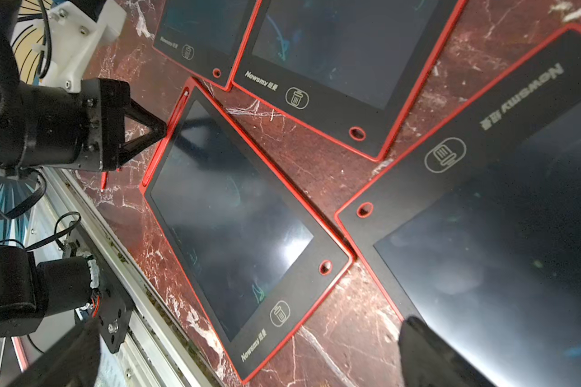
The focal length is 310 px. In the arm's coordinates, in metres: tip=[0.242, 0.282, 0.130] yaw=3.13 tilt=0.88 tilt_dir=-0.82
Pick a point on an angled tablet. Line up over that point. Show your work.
Angled tablet: pixel (262, 258)
Spot straight below the gripper: (373, 270)
Gap right in the picture ~ -0.086 m
Gap up in the picture ~ -0.003 m
Picture right, in the arm's axes = (cos(yaw), sin(yaw)) = (cos(3.13), sin(3.13)) = (-1.000, 0.012)
Picture up, in the arm's axes = (-sin(yaw), cos(yaw)) = (-0.012, -1.000)
Move = gap right * picture right + gap up * picture up = -0.086 * (-1.000, 0.012) + (-0.003) * (-0.012, -1.000) = (0.086, 0.002) m
Target = tip + move = (0.242, 0.282) + (0.086, 0.002) = (0.328, 0.284) m
Distance to move = sqrt(0.086**2 + 0.002**2) = 0.086 m
Already lined up (within 0.02 m)? 0.086 >= 0.02, so no
